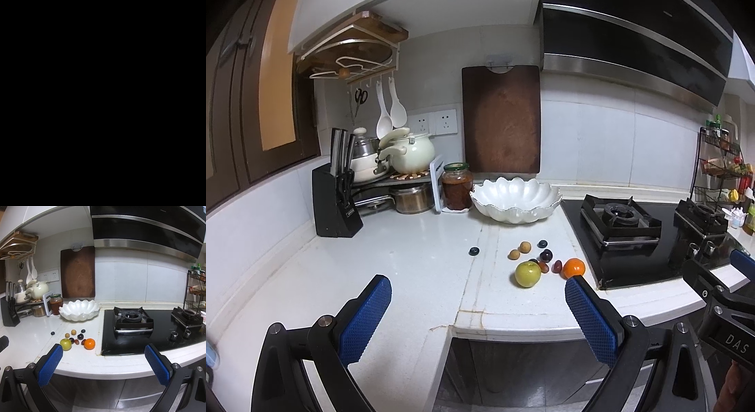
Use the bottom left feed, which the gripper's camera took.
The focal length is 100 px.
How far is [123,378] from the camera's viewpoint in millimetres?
263

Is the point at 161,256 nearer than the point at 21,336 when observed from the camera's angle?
No

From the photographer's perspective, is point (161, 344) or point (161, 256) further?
point (161, 256)

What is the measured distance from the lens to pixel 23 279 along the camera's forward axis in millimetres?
651

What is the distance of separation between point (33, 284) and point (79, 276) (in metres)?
0.356

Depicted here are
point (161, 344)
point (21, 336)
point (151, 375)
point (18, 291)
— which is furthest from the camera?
point (18, 291)

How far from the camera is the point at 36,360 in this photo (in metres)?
0.286

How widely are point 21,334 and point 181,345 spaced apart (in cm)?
85.0

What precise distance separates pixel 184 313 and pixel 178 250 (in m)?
0.466

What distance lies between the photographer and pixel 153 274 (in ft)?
2.235

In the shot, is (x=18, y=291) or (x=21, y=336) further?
(x=18, y=291)

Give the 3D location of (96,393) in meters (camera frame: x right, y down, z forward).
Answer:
(-0.033, 0.395, 0.345)

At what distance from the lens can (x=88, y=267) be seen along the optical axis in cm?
66.4

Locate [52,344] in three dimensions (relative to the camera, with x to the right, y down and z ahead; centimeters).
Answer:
(-22.5, 15.5, 38.3)

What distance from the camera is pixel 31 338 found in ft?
1.341

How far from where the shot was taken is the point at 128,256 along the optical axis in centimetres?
64.6

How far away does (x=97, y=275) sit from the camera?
2.327ft

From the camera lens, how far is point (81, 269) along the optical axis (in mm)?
670

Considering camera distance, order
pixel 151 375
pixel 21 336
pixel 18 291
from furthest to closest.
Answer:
pixel 18 291 → pixel 21 336 → pixel 151 375

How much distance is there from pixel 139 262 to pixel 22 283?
3.115 feet

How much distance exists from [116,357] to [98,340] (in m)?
0.122

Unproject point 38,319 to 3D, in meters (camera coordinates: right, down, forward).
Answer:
(-0.466, 0.073, 0.618)

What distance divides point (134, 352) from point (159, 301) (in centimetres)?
60.7
